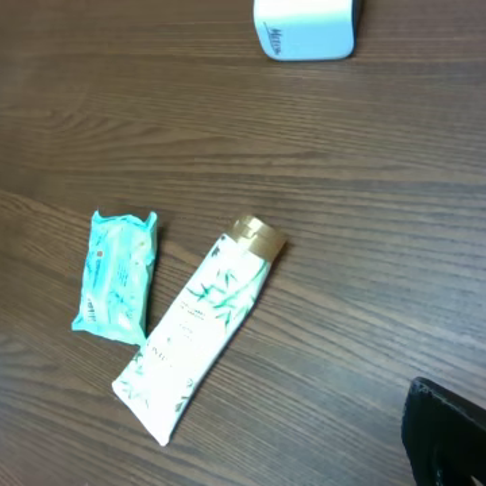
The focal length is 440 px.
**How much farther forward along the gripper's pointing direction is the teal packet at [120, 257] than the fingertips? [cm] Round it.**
about 31 cm

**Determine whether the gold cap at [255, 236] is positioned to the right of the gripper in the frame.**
yes

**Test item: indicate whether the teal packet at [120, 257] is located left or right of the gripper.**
left

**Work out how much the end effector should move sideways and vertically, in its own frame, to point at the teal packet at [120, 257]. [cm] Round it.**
left 7 cm; down 12 cm

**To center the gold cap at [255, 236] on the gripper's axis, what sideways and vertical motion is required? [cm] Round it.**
right 5 cm; down 8 cm

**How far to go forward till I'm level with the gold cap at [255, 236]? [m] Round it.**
about 0.26 m

